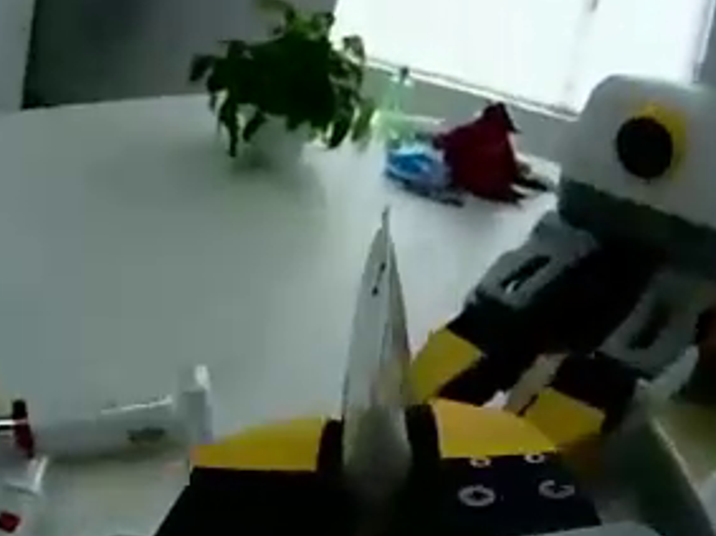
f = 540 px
Any idea how far the spot at pixel (340, 201) is from the spot at pixel (530, 92) in inches? Tell me briefly. About 64.5 in apart.
Verify: the spot at pixel (284, 130) has smaller depth from the camera than the spot at pixel (530, 92). yep
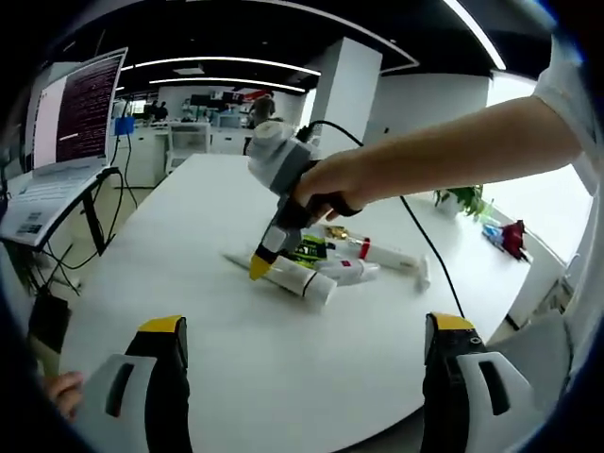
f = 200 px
Any idea how far the spot at pixel (344, 85) is from the spot at pixel (223, 117) in inches? Tell me briefly. About 82.3 in apart.
Verify: the spot at pixel (277, 186) has smaller depth from the camera than the spot at pixel (223, 117). yep
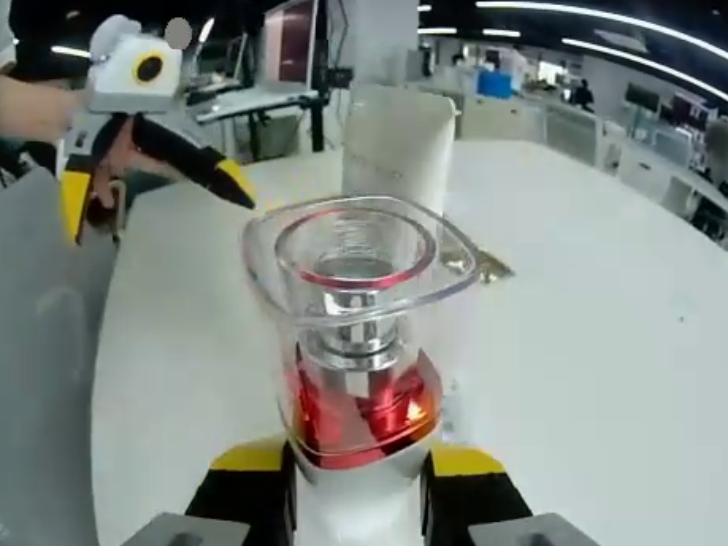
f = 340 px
Any idea how far the spot at pixel (227, 105) is from the spot at pixel (573, 302) in inches? Tell me briefly. About 28.8 in apart.
Verify: the spot at pixel (573, 302) has smaller depth from the camera than the spot at pixel (574, 361). nope
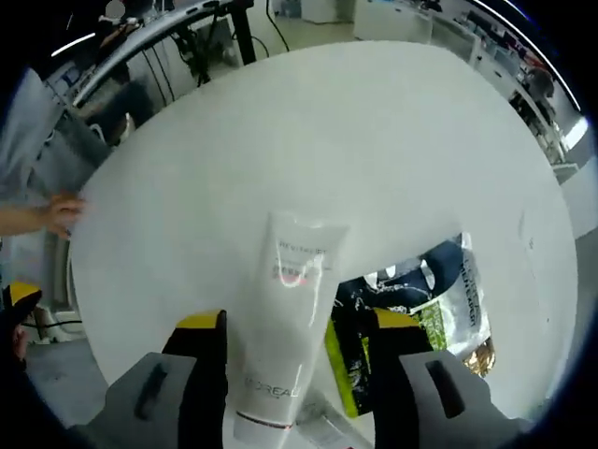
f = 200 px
Any idea how far the spot at pixel (291, 56) is from the spot at pixel (315, 123) in inches? Tell me briefly. About 7.1 in apart.
Verify: the spot at pixel (267, 82) has smaller depth from the camera than the spot at pixel (331, 325). nope
